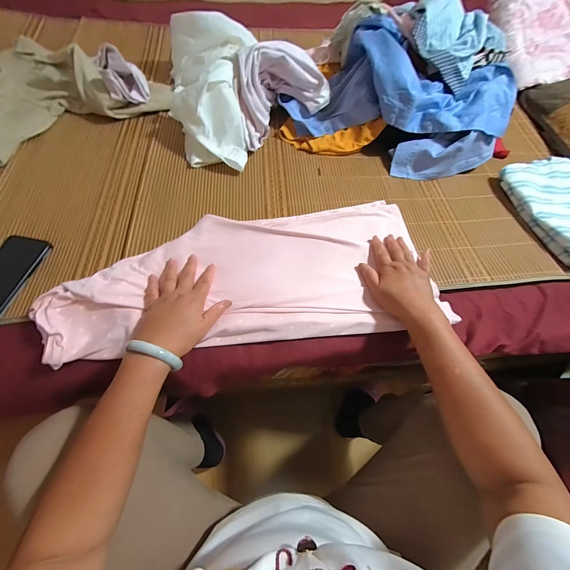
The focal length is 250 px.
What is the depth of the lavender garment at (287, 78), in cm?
57.3
